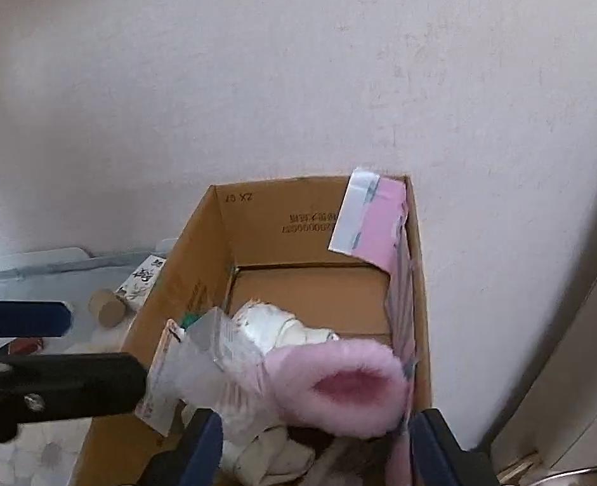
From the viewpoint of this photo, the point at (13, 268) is 446mm away.
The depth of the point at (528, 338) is 401mm.
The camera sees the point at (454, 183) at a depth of 304mm.
